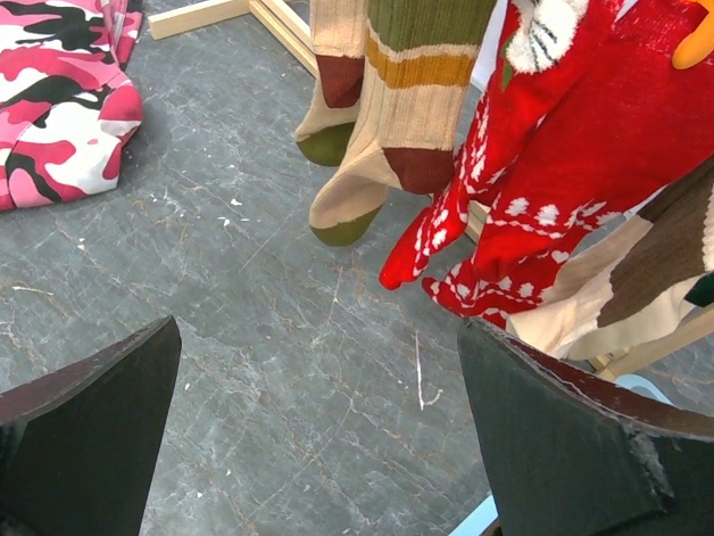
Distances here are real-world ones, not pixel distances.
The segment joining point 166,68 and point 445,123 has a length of 15.8 inches.
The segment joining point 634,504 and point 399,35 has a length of 9.4 inches.
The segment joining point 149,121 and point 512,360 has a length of 19.7 inches.
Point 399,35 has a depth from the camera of 10.0 inches.
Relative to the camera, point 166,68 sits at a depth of 21.6 inches.
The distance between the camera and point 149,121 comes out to 19.9 inches.
